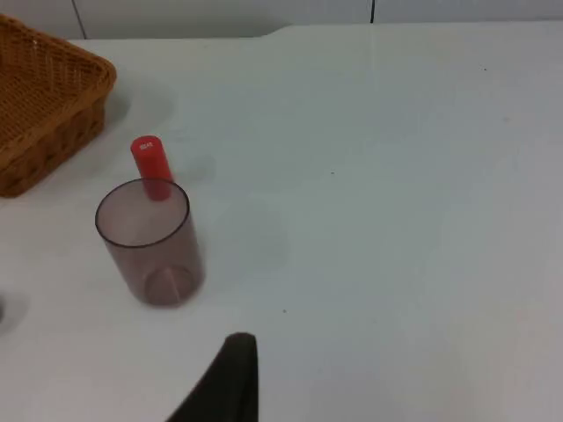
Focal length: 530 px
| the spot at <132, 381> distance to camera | 41.5 centimeters |
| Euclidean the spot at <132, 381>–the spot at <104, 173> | 24.4 centimeters |
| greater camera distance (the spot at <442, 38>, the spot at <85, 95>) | the spot at <442, 38> |
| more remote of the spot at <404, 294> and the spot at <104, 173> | the spot at <104, 173> |
